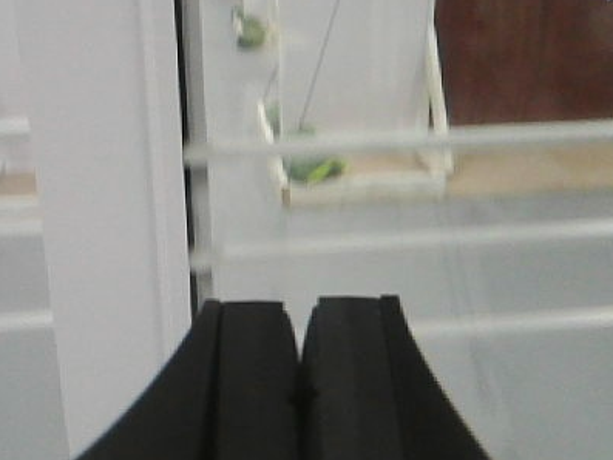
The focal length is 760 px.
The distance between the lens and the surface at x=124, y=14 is 39.5 cm.
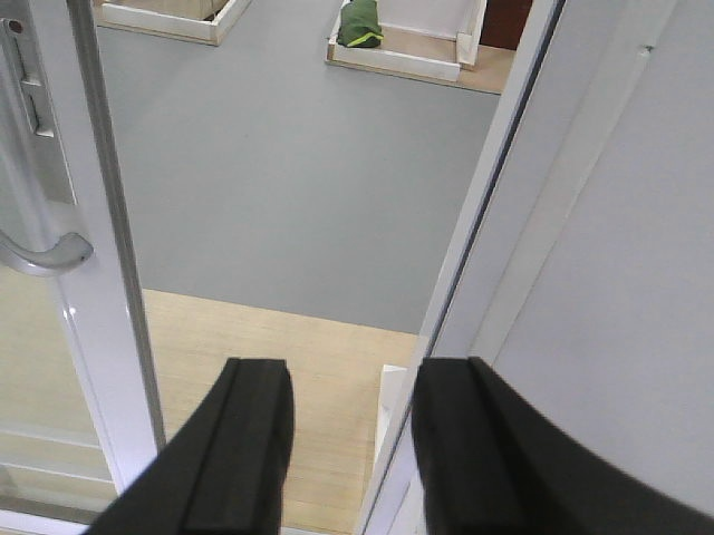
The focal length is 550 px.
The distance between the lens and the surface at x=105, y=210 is 44.9 cm.
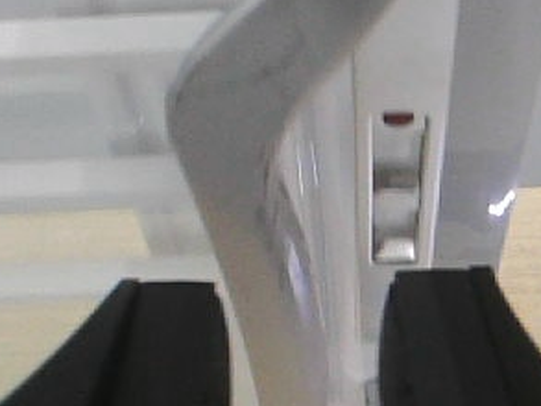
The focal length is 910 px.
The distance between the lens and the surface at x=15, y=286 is 32.9 cm.
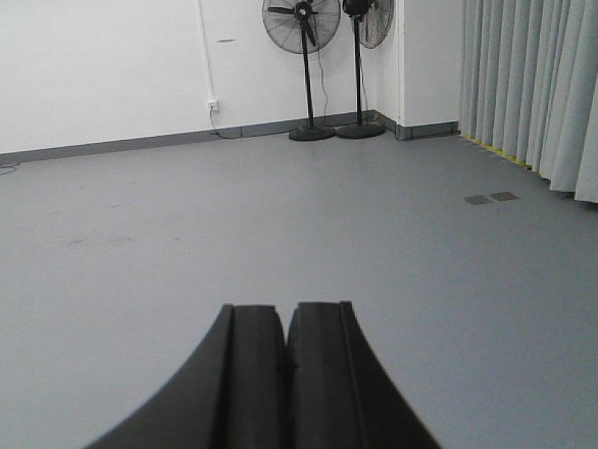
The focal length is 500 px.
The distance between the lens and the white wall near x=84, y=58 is 393.0 cm.
